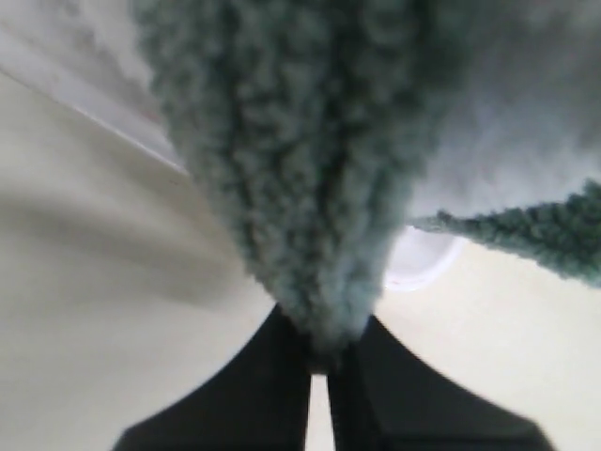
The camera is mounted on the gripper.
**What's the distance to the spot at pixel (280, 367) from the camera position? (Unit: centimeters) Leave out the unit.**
7.5

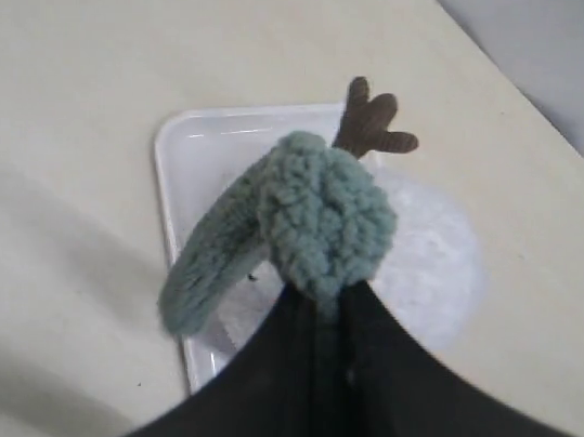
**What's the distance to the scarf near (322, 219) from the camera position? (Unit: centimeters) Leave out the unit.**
11.6

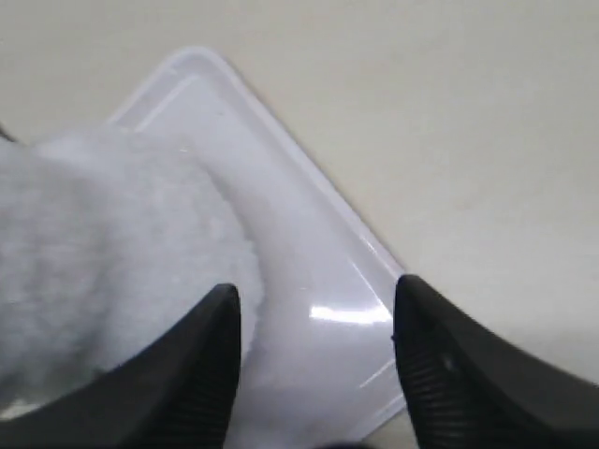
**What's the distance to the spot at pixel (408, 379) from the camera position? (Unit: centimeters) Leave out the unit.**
10.8

